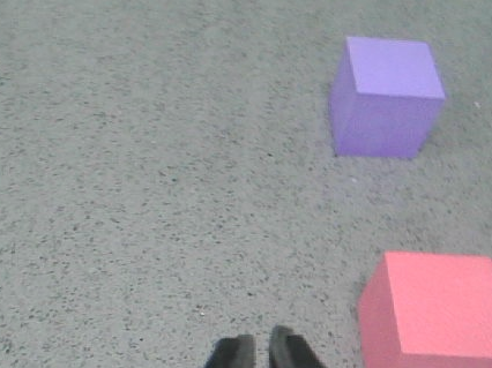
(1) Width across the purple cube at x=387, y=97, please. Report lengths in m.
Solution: 0.086
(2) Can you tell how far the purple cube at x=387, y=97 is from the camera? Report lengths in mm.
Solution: 377
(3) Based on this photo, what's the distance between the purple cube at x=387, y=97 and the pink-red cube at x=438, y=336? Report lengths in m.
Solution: 0.174
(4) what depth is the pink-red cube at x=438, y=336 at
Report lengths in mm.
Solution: 275
